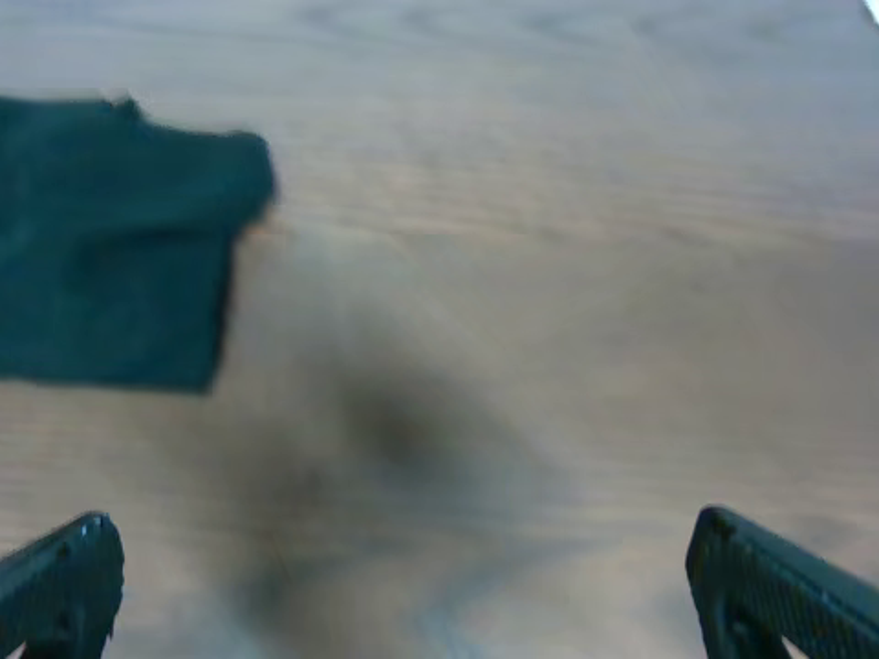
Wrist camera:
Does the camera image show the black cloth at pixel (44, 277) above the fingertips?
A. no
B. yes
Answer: B.
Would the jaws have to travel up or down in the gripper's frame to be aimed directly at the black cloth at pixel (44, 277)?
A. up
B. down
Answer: B.
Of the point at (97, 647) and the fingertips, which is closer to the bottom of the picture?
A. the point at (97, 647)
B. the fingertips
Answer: A.
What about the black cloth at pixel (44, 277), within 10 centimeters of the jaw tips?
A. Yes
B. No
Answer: B.
